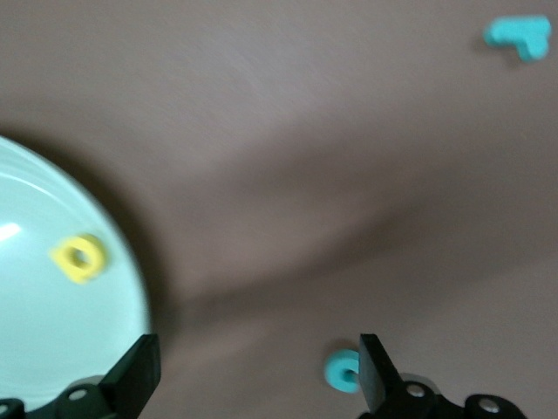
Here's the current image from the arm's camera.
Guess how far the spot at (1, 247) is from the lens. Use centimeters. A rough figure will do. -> Roughly 19 cm.
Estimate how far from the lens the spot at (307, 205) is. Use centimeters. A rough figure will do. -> Roughly 18 cm.
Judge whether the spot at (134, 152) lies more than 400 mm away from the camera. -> No.
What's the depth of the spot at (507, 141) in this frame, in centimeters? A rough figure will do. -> Roughly 17 cm.
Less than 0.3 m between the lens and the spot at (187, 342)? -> Yes.
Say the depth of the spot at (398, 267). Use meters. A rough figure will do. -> Roughly 0.19 m.
